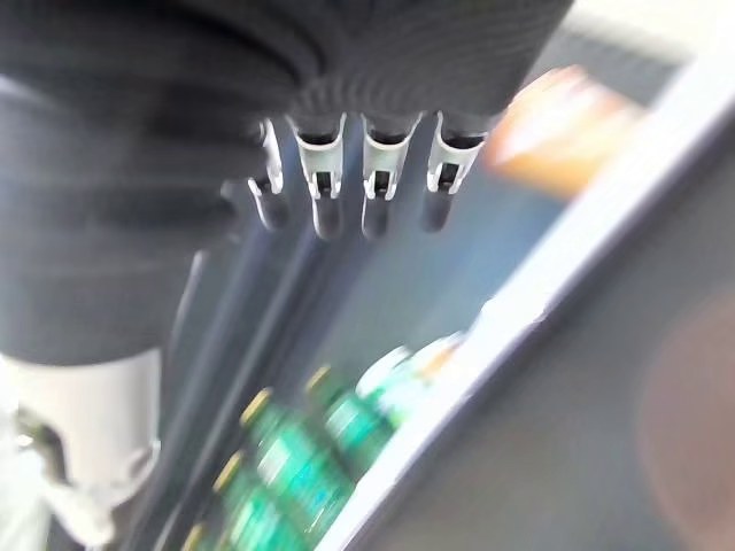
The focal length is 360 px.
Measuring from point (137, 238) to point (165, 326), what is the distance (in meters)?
0.035

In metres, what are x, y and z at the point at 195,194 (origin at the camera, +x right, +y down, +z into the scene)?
(-0.027, -0.017, 0.063)

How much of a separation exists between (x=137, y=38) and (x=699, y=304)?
33.1 centimetres

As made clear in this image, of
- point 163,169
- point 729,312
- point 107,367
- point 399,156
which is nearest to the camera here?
point 163,169

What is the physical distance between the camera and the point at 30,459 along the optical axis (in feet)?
0.449

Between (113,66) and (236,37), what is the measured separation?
0.015 metres

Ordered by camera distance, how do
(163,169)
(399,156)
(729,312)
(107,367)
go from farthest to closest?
(729,312) > (399,156) > (107,367) > (163,169)

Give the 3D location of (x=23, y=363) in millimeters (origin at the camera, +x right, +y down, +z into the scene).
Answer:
(-75, 16, 83)

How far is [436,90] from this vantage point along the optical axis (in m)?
0.069

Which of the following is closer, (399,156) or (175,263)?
(175,263)

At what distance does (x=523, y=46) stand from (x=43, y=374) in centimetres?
11.8

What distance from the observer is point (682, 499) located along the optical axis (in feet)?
0.831

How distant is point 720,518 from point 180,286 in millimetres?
360

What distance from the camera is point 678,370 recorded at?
9.94 inches

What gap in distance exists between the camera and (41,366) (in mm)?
82

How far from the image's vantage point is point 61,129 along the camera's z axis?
47 mm

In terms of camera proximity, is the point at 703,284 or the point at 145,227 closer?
the point at 145,227

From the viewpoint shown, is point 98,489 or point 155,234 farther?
point 98,489

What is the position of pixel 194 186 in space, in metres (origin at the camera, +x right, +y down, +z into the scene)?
(-0.027, -0.018, 0.062)

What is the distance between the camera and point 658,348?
0.261 m

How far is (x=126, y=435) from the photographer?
0.402 feet

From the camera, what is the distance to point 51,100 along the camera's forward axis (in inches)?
1.72

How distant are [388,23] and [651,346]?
30.9 centimetres
